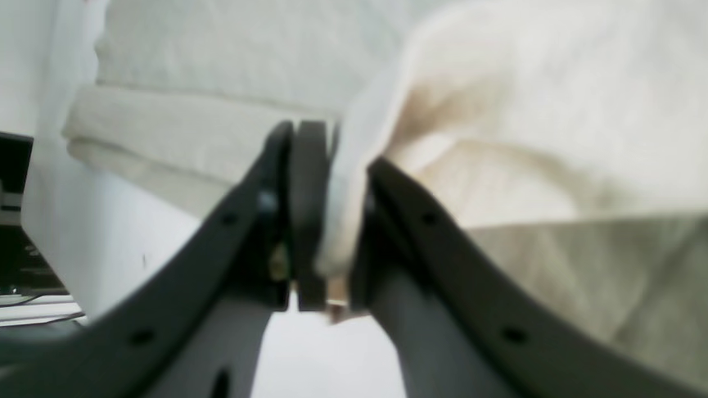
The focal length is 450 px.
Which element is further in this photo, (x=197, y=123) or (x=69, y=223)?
(x=69, y=223)

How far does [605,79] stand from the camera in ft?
0.46

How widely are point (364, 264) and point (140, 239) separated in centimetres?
35.0

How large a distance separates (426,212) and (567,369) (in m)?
0.04

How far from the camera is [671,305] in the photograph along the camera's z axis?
0.14 m

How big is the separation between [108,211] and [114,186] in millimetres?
27

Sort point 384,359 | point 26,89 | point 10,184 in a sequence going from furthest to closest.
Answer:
1. point 10,184
2. point 26,89
3. point 384,359

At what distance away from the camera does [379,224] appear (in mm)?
90

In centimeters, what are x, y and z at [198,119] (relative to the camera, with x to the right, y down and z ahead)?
(-12.0, -6.1, 33.6)

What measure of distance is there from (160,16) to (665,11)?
0.41 metres

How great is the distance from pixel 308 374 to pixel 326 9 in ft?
0.66

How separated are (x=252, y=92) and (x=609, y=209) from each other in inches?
8.87

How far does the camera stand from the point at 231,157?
0.992 ft

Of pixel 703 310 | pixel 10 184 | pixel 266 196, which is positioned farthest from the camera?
pixel 10 184

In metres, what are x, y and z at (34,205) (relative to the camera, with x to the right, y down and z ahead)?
(-0.490, 0.011, 0.660)

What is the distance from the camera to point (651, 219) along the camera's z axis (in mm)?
137

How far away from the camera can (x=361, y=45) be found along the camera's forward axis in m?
0.23

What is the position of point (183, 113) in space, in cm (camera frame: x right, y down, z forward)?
(-13.8, -6.9, 35.2)

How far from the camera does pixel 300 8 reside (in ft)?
0.88

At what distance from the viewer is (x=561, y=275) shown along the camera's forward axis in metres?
0.15

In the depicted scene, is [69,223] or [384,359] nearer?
[384,359]

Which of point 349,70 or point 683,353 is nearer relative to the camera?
point 683,353

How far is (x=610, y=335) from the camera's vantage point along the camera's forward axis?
0.495 feet
